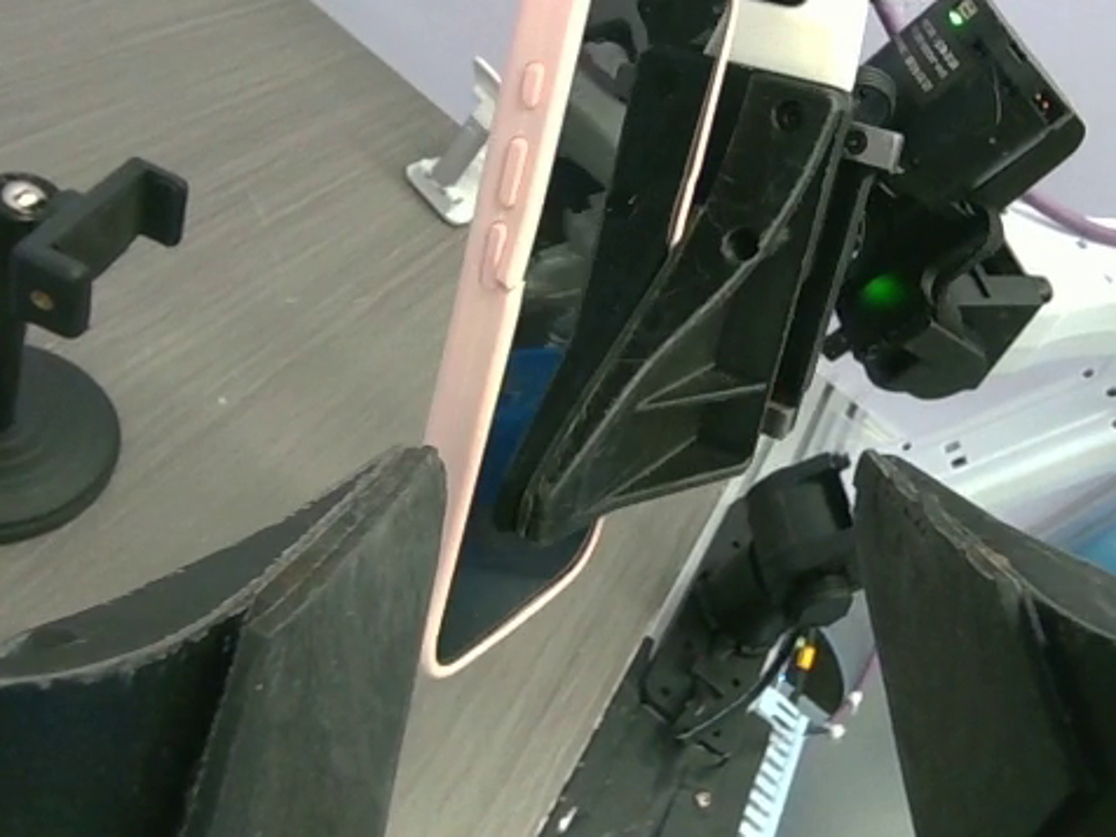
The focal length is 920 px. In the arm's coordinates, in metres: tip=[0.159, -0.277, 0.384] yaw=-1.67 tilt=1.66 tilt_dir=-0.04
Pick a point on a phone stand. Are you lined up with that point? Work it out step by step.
Phone stand: at (12, 460)
Going straight down, the gripper lands at: (485, 648)
Offset right in the image ≈ -0.152 m
Offset up in the image ≈ 0.184 m
Image right, in the arm's axes = (cos(yaw), sin(yaw)) = (cos(-1.67), sin(-1.67)) = (-0.099, -0.995)
Image up, in the arm's axes = (-sin(yaw), cos(yaw)) = (0.995, -0.099)
Move = offset right × image right + offset up × image up = -0.152 × (-0.099, -0.995) + 0.184 × (0.995, -0.099) = (0.198, 0.133) m
Goal = tip + move = (0.159, -0.277) + (0.198, 0.133) = (0.357, -0.144) m
Distance to move = √(0.198² + 0.133²) = 0.239 m
Lined up (within 0.02 m)? 0.239 ≥ 0.02, so no
